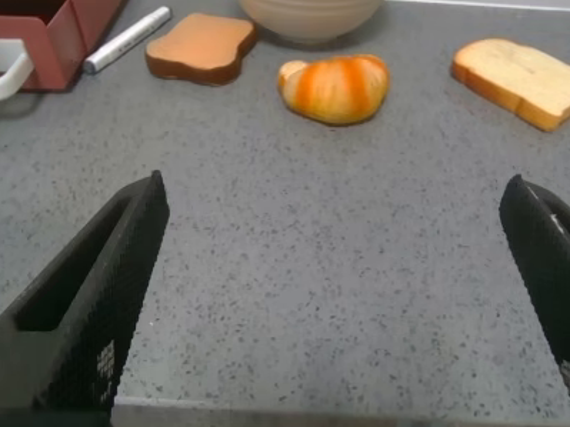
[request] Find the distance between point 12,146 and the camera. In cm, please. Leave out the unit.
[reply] 39.7
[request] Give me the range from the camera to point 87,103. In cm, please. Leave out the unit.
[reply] 44.2
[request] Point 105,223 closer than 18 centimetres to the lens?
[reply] yep
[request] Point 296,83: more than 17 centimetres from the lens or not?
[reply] yep
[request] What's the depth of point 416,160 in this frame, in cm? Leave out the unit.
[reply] 39.1
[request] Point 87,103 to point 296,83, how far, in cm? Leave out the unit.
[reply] 19.9
